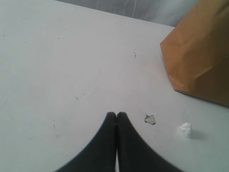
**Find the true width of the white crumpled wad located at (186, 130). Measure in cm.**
Approximately 1.9 cm

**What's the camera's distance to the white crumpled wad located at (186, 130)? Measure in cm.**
Approximately 30.5 cm

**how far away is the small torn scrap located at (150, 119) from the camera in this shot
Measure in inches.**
Approximately 12.6 in

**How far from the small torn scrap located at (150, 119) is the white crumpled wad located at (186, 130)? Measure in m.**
Approximately 0.061 m

